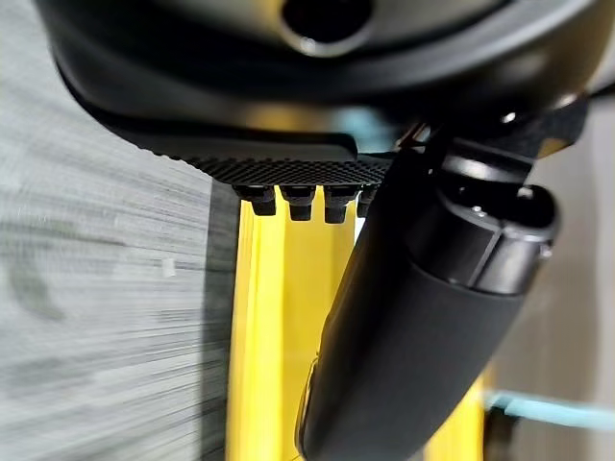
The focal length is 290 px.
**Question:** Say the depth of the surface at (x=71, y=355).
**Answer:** 0.481 meters

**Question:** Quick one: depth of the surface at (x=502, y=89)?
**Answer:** 0.050 meters

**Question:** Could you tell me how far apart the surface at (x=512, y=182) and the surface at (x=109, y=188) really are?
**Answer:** 0.643 meters

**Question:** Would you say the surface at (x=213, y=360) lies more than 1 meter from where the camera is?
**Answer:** no

